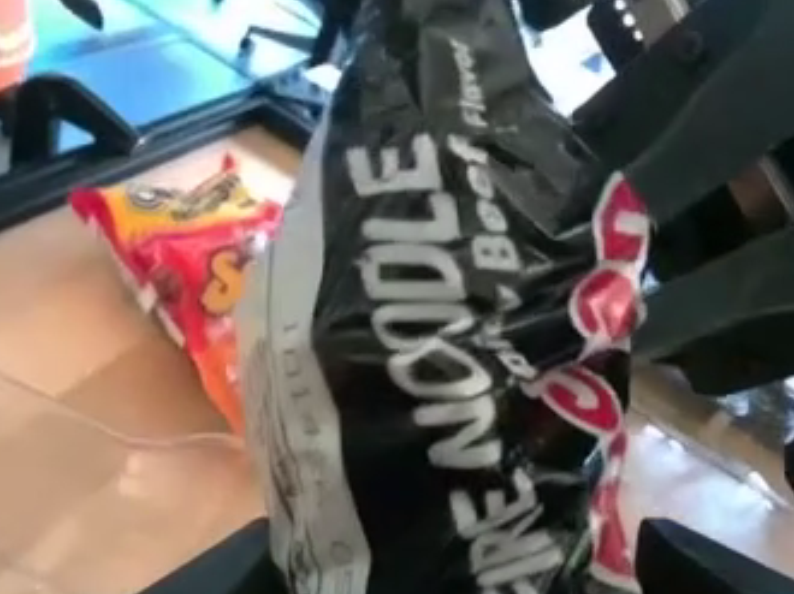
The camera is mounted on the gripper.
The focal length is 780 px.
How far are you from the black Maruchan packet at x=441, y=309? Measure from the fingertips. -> about 4.2 cm
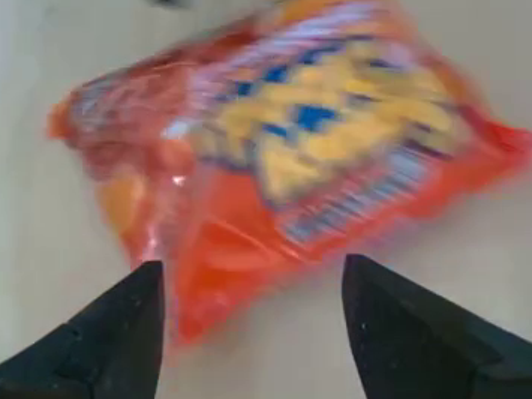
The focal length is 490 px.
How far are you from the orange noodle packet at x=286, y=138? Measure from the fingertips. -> about 6.3 cm
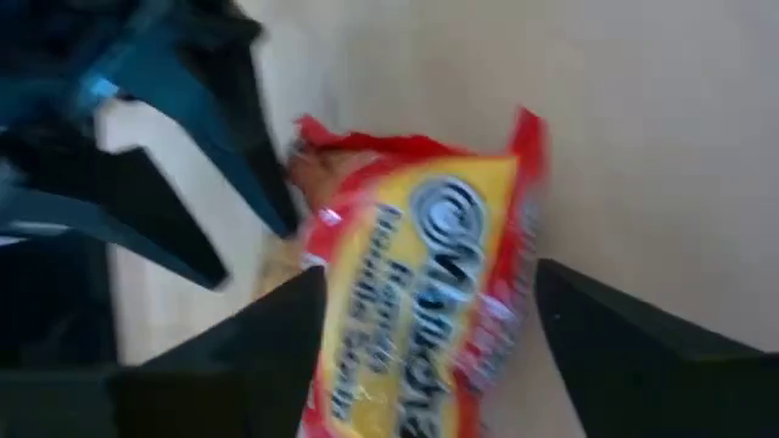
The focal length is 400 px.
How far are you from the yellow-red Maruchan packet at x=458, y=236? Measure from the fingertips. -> about 1.7 cm
